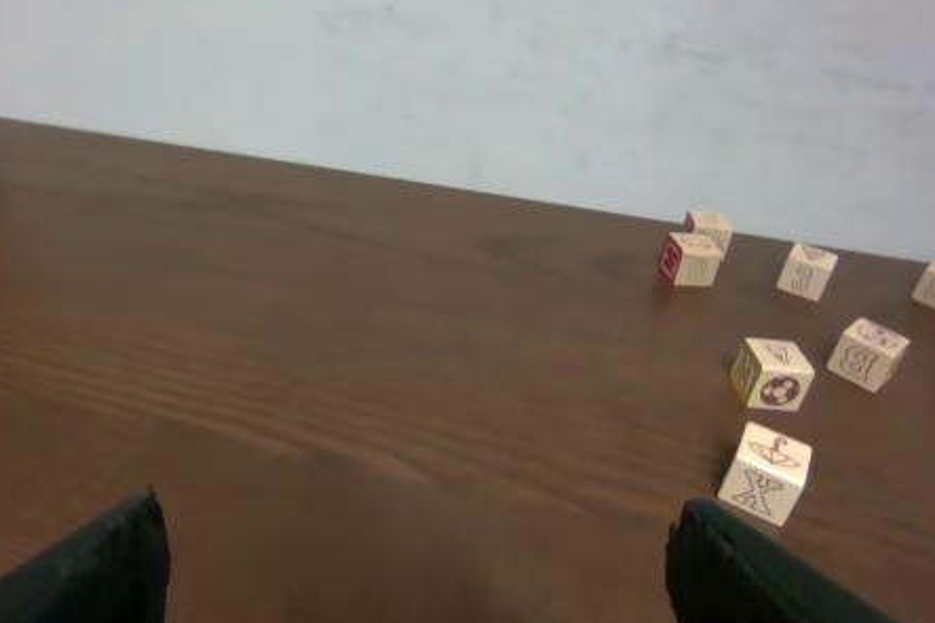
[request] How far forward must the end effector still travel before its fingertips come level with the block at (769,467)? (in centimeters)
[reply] Approximately 17.0 cm.
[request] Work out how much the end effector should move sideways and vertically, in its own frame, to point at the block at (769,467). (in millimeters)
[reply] Right: 157 mm, down: 134 mm.
